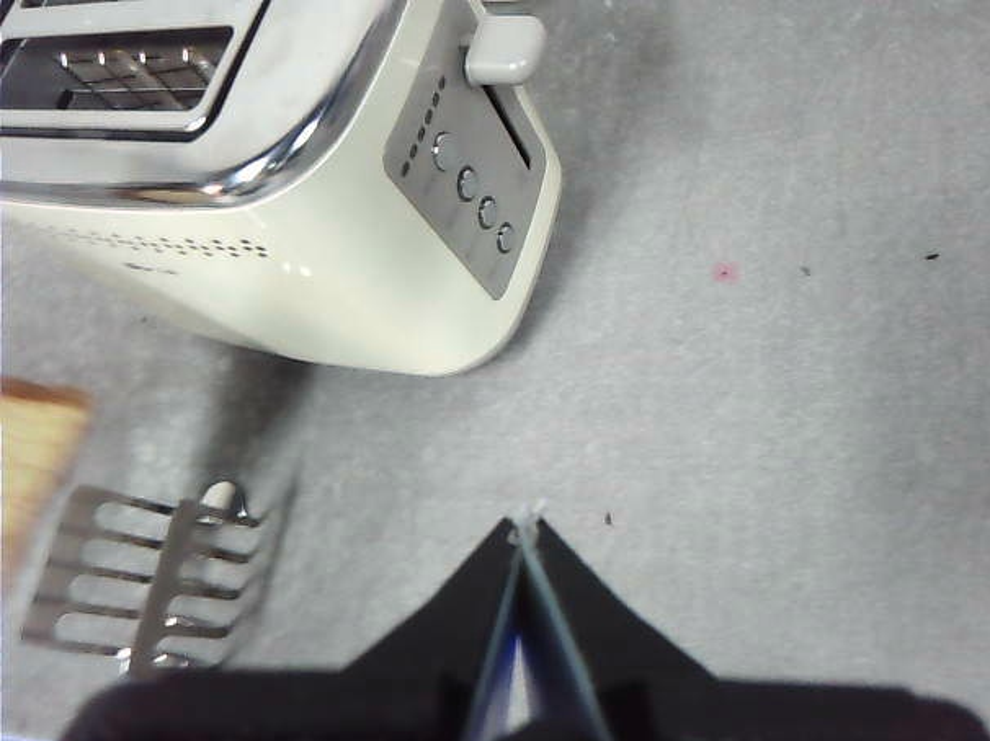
Q: Which way is the button at <466, 180> from the gripper, left or right?
A: left
Q: The toaster at <317, 180> on the left side of the tool? (yes/no)
A: yes
Q: Operator here: in the gripper camera, should I jog up or down to aim at the button at <466, 180>?
A: up
